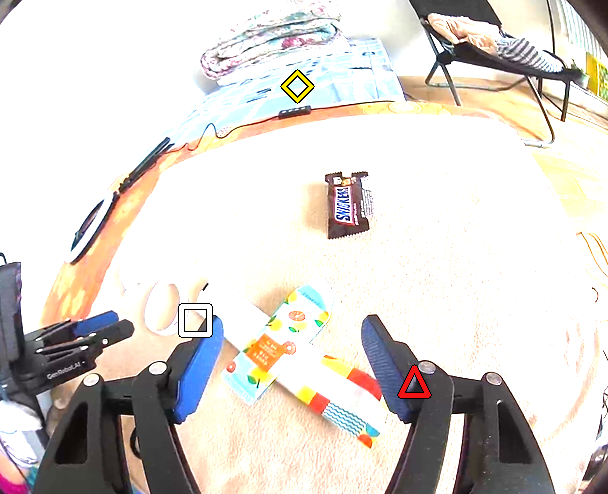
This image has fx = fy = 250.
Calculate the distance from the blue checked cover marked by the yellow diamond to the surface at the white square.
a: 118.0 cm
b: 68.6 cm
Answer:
b
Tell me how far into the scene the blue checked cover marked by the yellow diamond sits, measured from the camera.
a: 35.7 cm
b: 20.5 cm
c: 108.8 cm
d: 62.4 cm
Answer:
d
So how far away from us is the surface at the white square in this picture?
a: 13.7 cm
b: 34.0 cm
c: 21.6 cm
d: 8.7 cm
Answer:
c
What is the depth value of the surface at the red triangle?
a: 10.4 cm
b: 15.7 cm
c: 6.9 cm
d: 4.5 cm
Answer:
c
